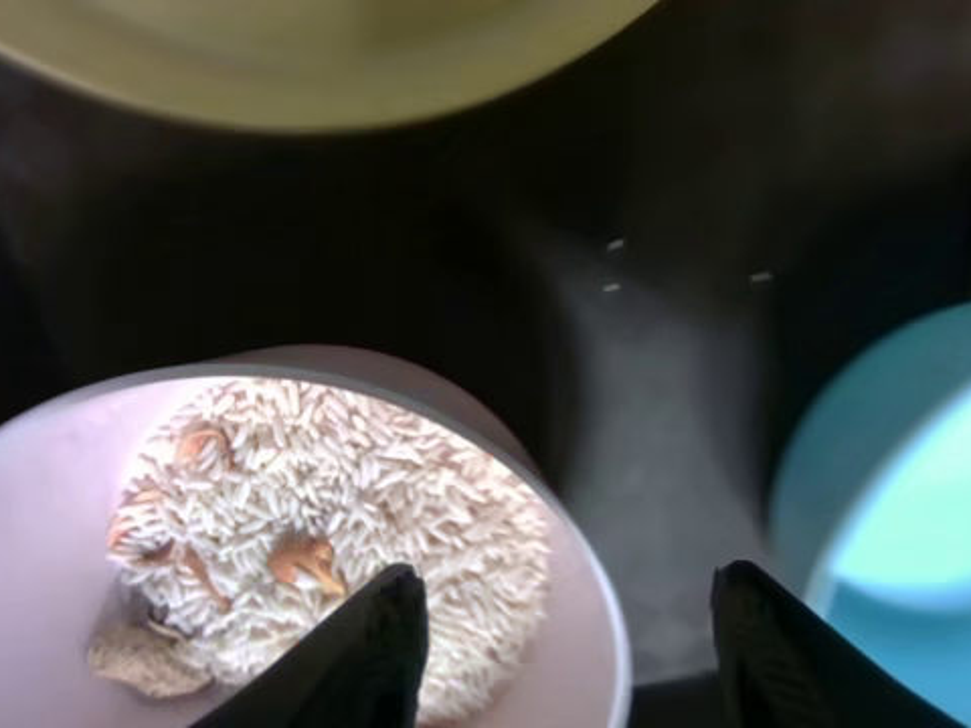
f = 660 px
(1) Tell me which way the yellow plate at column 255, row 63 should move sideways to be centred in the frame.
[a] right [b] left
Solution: a
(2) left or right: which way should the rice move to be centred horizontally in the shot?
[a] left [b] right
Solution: b
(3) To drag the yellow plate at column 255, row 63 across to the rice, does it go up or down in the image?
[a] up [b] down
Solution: b
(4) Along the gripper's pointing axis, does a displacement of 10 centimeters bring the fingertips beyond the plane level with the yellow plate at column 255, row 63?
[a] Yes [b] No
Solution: a
